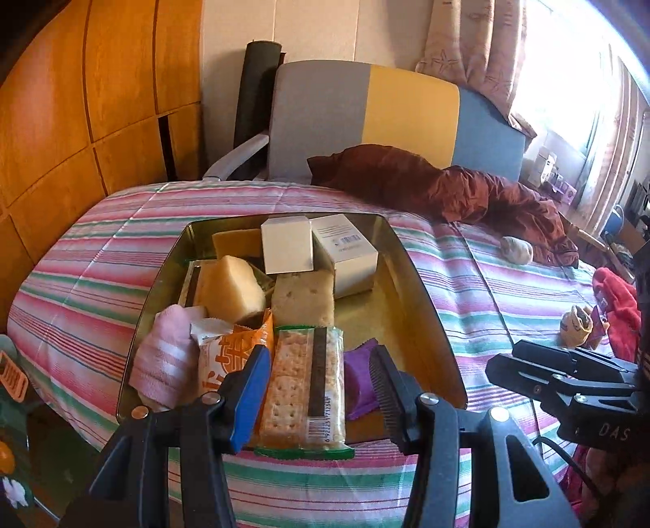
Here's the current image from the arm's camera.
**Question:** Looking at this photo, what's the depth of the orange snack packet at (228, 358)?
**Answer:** roughly 15.6 cm

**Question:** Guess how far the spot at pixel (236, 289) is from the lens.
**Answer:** roughly 20.4 cm

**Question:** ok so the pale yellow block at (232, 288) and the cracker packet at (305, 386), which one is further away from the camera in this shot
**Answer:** the pale yellow block

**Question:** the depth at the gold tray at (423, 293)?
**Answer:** roughly 22.7 cm

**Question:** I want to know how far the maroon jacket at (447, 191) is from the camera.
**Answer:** roughly 37.1 cm

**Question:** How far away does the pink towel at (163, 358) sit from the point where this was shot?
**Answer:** roughly 15.3 cm

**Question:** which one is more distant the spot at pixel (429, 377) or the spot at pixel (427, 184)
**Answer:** the spot at pixel (427, 184)

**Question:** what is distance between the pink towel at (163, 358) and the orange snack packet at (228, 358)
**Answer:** roughly 5.4 cm

